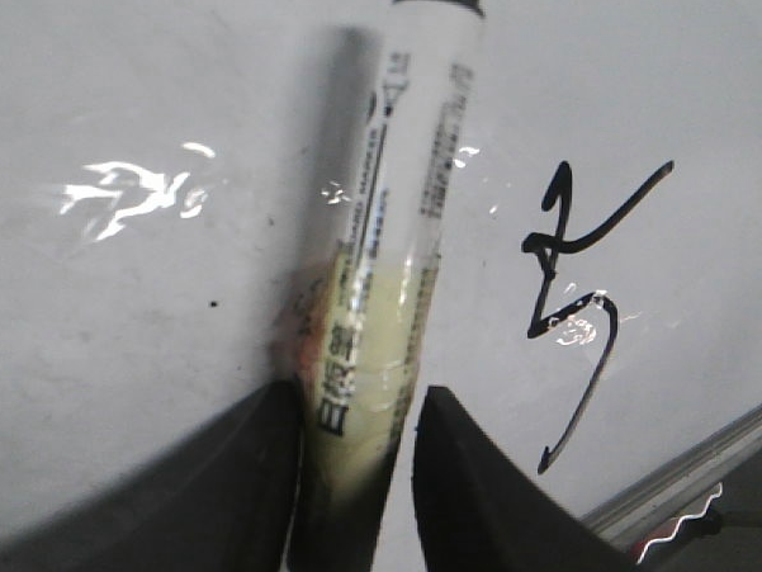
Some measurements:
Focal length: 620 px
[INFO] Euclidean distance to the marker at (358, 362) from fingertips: 2.7 cm
